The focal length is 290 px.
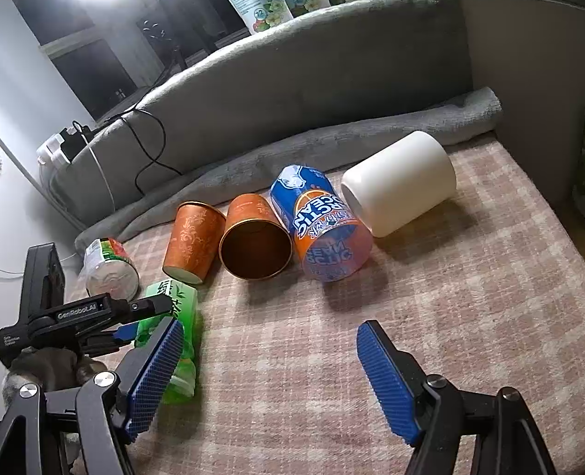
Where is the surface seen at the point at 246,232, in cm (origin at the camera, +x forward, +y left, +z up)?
(30.9, 5.0, 0.6)

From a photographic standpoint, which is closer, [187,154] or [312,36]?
[312,36]

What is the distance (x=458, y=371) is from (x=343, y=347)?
0.306 ft

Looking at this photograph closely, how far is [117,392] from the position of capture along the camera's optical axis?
0.064 m

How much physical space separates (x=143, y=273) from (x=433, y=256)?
39.5 cm

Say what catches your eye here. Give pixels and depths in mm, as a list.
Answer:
- grey cushion (312, 80): 331 mm
- white cup (399, 183): 226 mm
- cloth (404, 303): 216 mm

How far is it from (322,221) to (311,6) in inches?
14.73

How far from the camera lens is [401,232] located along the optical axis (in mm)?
266

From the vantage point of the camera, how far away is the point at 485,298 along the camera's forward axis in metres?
0.185

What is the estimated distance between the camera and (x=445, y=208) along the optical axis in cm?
26.0

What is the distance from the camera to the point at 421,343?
18.7 cm

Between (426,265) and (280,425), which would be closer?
(280,425)

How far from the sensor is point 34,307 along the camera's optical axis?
154mm

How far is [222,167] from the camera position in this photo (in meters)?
0.405

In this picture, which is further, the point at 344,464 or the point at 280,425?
the point at 280,425

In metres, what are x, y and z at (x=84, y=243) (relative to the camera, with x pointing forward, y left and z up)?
(0.507, 0.456, -0.009)

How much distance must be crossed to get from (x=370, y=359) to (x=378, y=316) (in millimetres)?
124

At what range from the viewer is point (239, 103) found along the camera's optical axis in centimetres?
35.8
